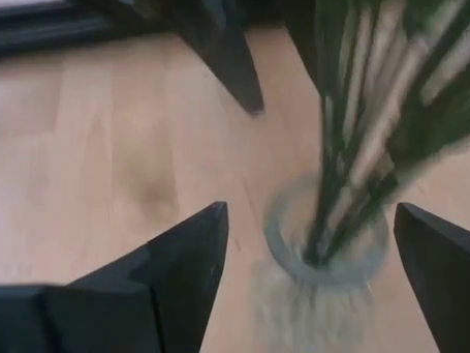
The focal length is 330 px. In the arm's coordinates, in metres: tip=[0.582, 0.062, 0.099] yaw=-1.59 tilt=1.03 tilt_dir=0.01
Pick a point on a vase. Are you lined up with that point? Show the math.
Vase: at (312, 300)
Going straight down, the gripper lands at: (308, 301)
Error right in the image: about 0.002 m
Error up in the image: about 0.001 m
Image right, in the arm's axes = (cos(yaw), sin(yaw)) = (cos(-1.59), sin(-1.59)) = (-0.019, -1.000)
Image up, in the arm's axes = (-sin(yaw), cos(yaw)) = (1.000, -0.019)
Move = error right * image right + error up * image up = 0.002 * (-0.019, -1.000) + 0.001 * (1.000, -0.019) = (0.001, -0.002) m
Goal = tip + move = (0.582, 0.062) + (0.001, -0.002) = (0.583, 0.060) m
Distance to move = sqrt(0.001^2 + (-0.002)^2) = 0.002 m
Lined up (within 0.02 m)? 0.002 < 0.02, so yes
